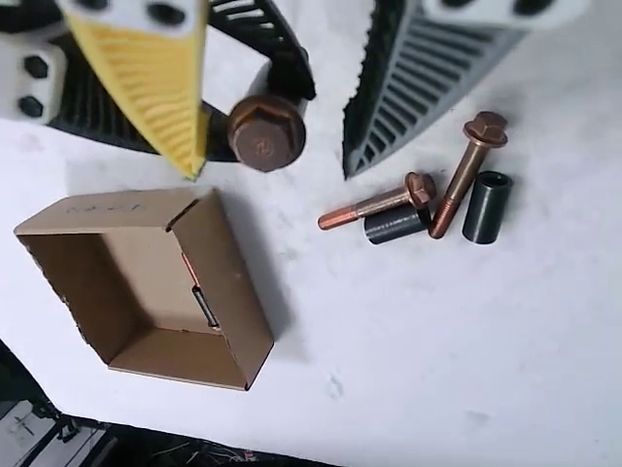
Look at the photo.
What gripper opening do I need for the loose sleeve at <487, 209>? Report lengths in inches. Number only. 0.7
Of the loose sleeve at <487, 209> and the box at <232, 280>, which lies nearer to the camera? loose sleeve
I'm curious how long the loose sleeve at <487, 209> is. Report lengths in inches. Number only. 1.5
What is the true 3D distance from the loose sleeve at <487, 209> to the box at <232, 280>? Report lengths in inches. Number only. 6.8
